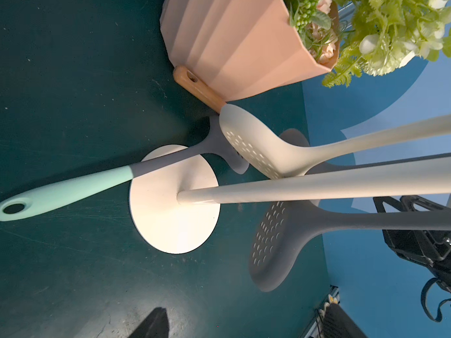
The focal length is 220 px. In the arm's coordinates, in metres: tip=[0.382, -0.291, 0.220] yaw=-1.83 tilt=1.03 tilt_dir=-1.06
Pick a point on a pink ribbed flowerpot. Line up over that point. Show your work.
Pink ribbed flowerpot: at (229, 35)
Going straight down, the gripper lands at: (94, 262)
Error right in the image ~ 0.061 m
Error up in the image ~ 0.214 m
Image right, in the arm's axes = (cos(yaw), sin(yaw)) = (cos(-1.83), sin(-1.83)) = (-0.256, -0.967)
Image up, in the arm's axes = (-sin(yaw), cos(yaw)) = (0.967, -0.256)
Move = error right * image right + error up * image up = 0.061 * (-0.256, -0.967) + 0.214 * (0.967, -0.256) = (0.191, -0.114) m
Target = tip + move = (0.382, -0.291) + (0.191, -0.114) = (0.573, -0.405) m
Length of the move = sqrt(0.191**2 + (-0.114)**2) = 0.222 m
Lined up already (within 0.02 m)? 0.222 >= 0.02, so no
